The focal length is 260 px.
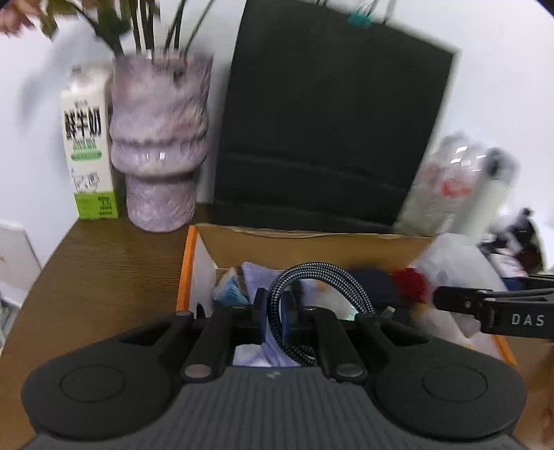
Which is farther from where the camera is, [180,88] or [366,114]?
[366,114]

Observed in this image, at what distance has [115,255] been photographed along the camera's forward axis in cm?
28.8

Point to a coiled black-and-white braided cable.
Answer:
(322, 277)

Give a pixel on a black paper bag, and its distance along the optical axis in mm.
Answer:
(325, 138), 279 mm

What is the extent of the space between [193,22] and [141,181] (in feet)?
0.75

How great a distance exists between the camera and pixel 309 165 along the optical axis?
0.978 feet

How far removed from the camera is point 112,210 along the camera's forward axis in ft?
1.09

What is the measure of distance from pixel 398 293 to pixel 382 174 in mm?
151

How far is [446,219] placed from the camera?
377mm

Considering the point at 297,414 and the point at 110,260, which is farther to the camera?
the point at 110,260

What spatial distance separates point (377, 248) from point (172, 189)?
0.893 feet

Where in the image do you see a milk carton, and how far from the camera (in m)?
(88,152), 0.269 m

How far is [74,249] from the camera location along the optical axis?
0.28 meters

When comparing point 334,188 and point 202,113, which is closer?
point 202,113

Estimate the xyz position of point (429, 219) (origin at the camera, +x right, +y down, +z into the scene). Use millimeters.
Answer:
(284, -22, 420)

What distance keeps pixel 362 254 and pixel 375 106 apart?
181 millimetres

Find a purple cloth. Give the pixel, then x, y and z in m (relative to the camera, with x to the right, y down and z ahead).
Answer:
[256,277], at (-0.021, 0.049, 0.271)

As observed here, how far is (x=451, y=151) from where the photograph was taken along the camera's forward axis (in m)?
0.37

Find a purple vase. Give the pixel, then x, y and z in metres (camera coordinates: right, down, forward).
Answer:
(159, 145), at (-0.129, -0.095, 0.257)

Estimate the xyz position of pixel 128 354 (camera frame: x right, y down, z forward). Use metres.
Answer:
(-0.042, 0.035, 0.059)

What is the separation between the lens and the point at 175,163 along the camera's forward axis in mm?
277

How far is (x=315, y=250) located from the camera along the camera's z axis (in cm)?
30.0

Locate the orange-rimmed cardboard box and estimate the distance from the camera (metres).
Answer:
[188, 256], 0.217 metres
